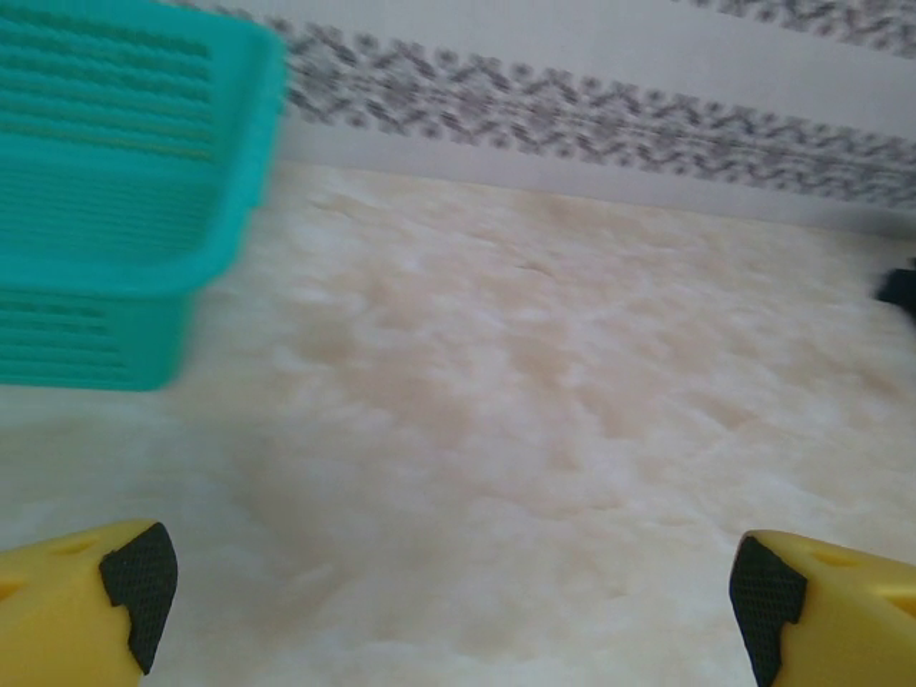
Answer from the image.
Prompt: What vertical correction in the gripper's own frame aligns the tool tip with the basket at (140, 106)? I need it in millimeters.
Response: up: 54 mm

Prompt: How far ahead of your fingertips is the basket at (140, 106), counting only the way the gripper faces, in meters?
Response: 0.336 m

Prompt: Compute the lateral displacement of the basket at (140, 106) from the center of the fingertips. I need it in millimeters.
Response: left: 210 mm

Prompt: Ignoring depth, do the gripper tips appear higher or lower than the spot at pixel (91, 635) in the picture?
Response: higher

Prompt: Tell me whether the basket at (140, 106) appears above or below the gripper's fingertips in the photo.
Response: above

